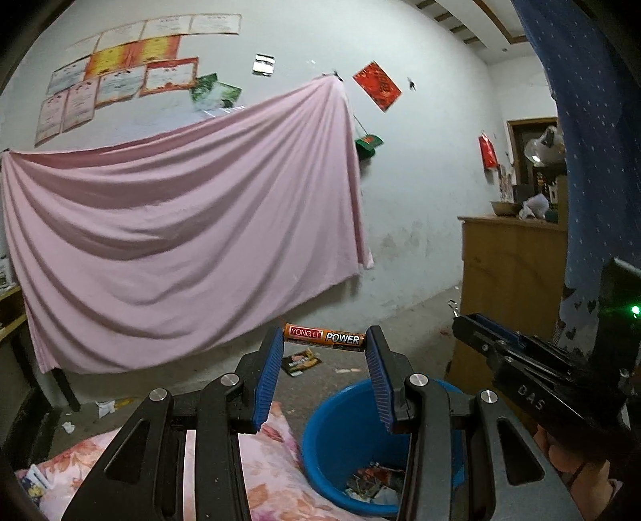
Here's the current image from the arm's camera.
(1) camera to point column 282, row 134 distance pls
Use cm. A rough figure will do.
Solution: 100 centimeters
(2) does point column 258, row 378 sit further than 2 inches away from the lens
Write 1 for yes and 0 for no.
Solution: 1
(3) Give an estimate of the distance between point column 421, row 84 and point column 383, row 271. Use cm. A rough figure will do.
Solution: 163 centimeters
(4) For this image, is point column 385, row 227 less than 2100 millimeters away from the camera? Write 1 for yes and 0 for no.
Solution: 1
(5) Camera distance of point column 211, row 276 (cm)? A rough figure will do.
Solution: 93 centimeters
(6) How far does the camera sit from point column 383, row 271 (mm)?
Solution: 1480 millimeters
